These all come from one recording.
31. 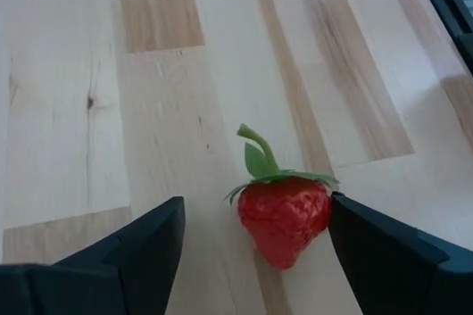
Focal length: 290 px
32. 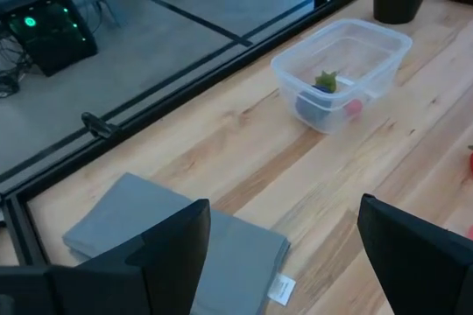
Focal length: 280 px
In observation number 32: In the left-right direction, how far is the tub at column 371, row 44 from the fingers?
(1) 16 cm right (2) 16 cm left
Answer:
1
